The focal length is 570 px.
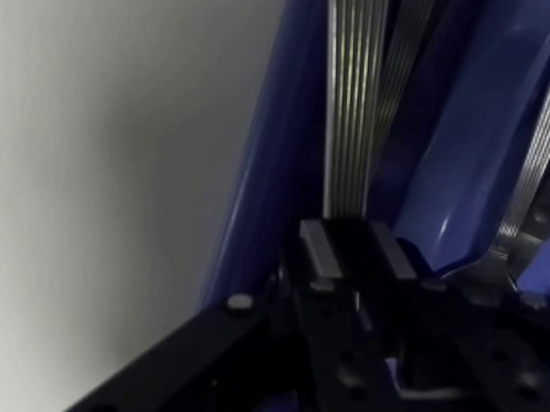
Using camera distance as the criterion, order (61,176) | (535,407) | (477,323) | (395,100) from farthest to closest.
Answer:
1. (61,176)
2. (395,100)
3. (477,323)
4. (535,407)

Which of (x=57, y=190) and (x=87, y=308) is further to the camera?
(x=87, y=308)

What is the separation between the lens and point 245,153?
213 mm

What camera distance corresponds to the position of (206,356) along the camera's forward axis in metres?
0.104

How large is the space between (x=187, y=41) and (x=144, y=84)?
0.093ft

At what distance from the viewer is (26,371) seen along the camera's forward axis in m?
0.327

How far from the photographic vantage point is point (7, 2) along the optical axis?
255 millimetres

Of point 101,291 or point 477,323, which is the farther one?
point 101,291

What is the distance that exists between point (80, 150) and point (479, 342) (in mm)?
220

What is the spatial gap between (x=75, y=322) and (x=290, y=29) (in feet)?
0.666

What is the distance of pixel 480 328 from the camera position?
11.1 centimetres

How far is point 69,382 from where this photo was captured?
0.323 m

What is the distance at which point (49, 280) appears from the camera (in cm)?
30.2

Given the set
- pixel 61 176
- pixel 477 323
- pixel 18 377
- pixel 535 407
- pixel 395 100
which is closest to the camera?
pixel 535 407

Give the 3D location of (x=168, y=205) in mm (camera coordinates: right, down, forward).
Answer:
(-51, 0, 273)

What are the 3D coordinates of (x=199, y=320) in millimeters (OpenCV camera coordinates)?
(-15, 23, 117)

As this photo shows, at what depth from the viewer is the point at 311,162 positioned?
0.245m

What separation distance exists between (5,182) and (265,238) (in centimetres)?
14.4

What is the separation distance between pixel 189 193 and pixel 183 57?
0.205ft

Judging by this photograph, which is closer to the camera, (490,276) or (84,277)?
(490,276)

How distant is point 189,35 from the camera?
24.4 cm

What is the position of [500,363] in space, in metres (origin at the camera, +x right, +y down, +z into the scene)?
(0.036, 0.025, 0.096)

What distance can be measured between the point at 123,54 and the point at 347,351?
197 millimetres
